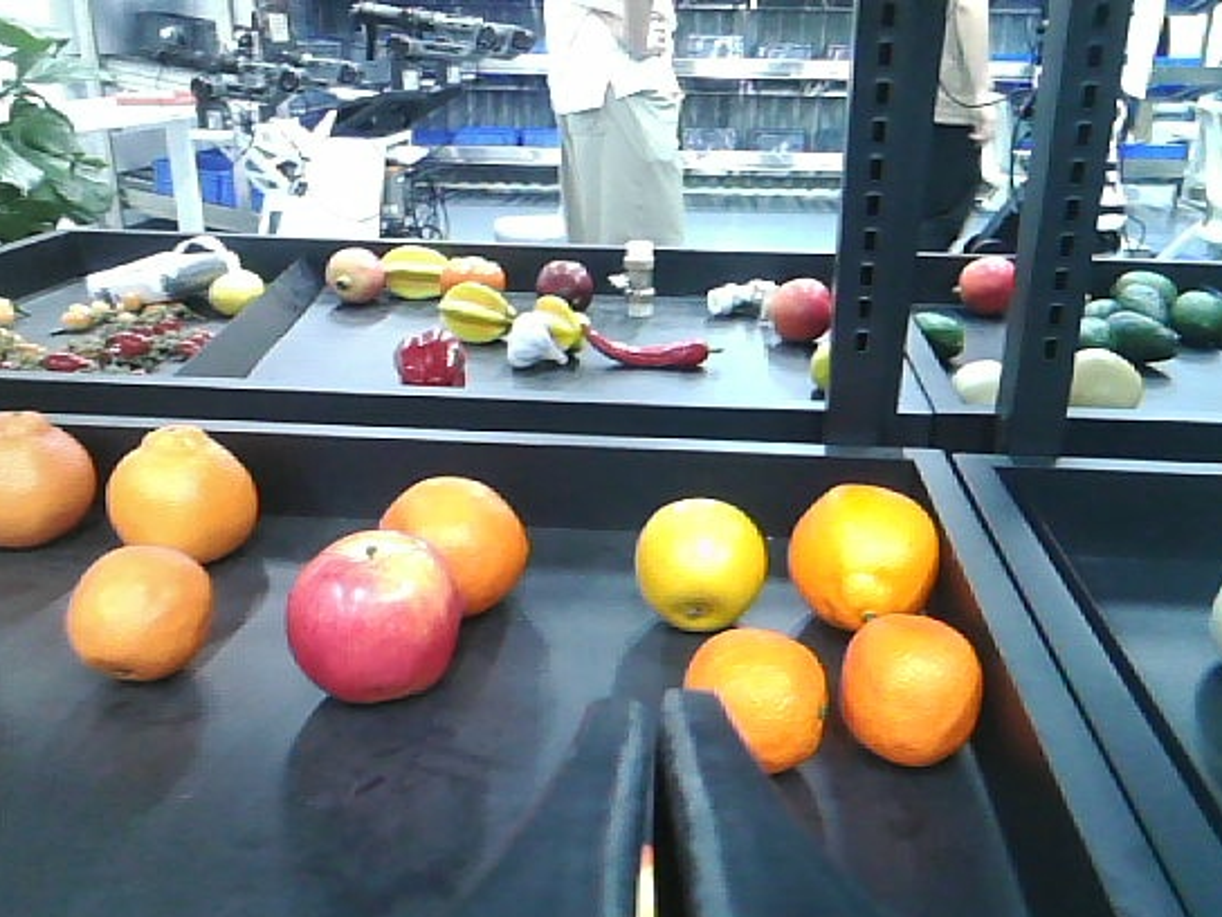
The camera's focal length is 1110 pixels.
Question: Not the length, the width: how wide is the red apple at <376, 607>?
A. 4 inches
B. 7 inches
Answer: A

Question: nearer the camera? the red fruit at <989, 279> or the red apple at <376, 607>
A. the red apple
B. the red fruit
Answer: A

